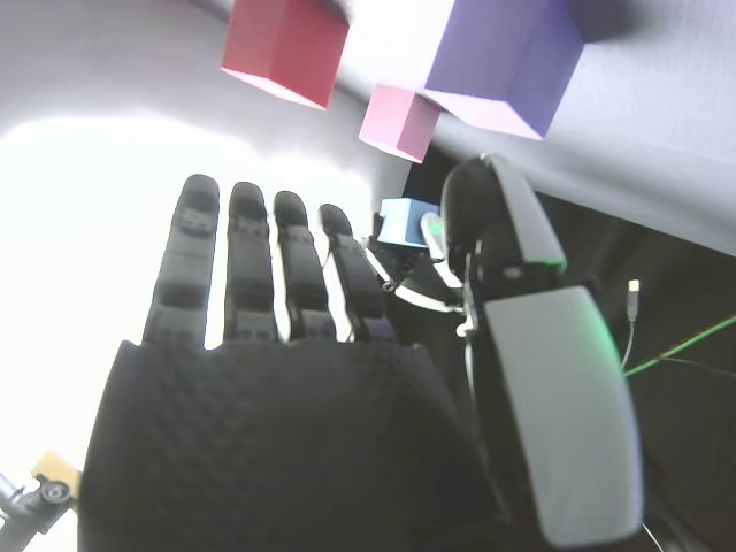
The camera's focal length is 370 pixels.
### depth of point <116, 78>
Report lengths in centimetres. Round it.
Roughly 36 centimetres.

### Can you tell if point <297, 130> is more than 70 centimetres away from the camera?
No.

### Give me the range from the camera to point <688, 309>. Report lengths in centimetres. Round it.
Roughly 68 centimetres.

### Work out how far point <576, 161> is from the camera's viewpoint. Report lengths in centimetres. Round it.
Roughly 43 centimetres.

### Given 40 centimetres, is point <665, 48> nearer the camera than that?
Yes.

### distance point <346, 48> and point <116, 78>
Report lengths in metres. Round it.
Roughly 0.24 metres.

